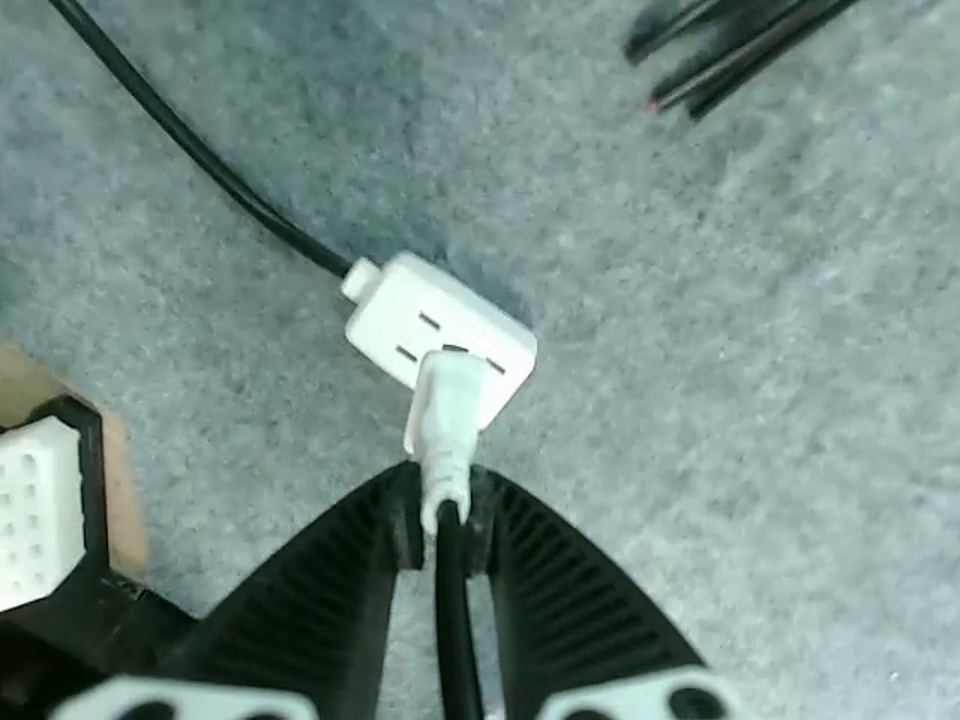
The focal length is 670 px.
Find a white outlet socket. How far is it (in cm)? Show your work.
Pixel: (438, 335)
Opposite edges: (399, 382), (463, 286)
Span in pixels = √((463 − 399)² + (382 − 286)²) = 115 px
Real span ≈ 3.2 cm
Depth = focal length × real span / span in pixels = 670 × 3.2 / 115 = 18.6 cm
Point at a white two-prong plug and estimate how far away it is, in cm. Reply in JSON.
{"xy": [447, 402], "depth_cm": 13.3}
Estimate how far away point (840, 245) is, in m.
0.194
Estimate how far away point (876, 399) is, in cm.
21.0
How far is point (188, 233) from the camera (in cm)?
19.4
